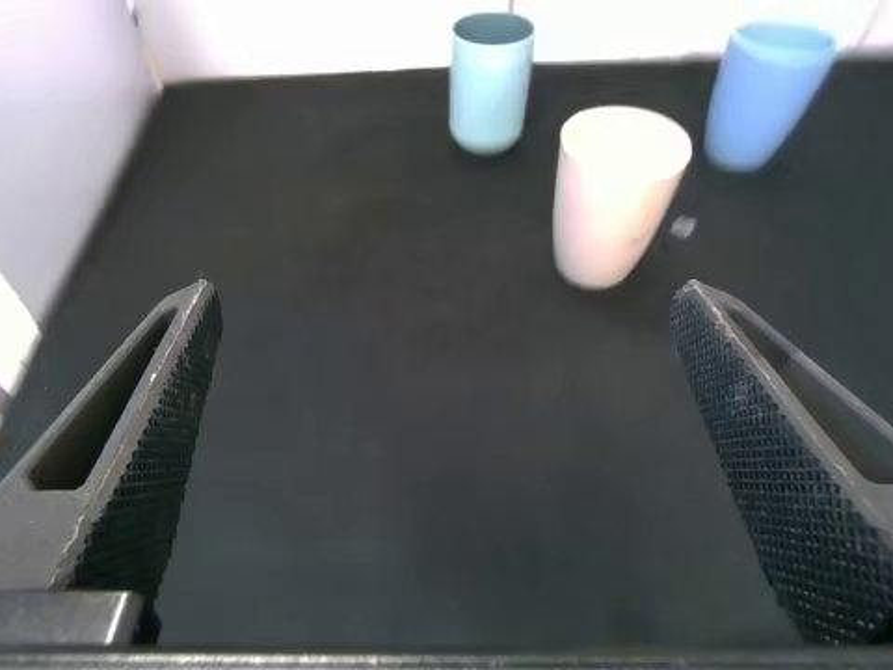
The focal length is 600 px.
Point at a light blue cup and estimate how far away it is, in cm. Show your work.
Position in the image: (767, 93)
Edge pixels: (716, 79), (806, 111)
Size in the image = √((806 - 716)² + (111 - 79)²) = 96 px
Physical size ≈ 7.0 cm
Depth = focal length × physical size / size in the image = 600 × 7.0 / 96 = 43.8 cm
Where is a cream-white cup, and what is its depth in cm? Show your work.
Position in the image: (614, 192)
Edge pixels: (610, 288), (629, 106)
Size in the image = √((629 - 610)² + (288 - 106)²) = 183 px
Physical size ≈ 11.9 cm
Depth = focal length × physical size / size in the image = 600 × 11.9 / 183 = 39.0 cm
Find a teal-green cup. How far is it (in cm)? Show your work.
Position in the image: (490, 82)
Edge pixels: (449, 81), (529, 86)
Size in the image = √((529 - 449)² + (86 - 81)²) = 80 px
Physical size ≈ 6.7 cm
Depth = focal length × physical size / size in the image = 600 × 6.7 / 80 = 50.2 cm
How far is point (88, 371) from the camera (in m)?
0.40
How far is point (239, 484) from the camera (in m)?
0.34
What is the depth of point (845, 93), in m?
0.60
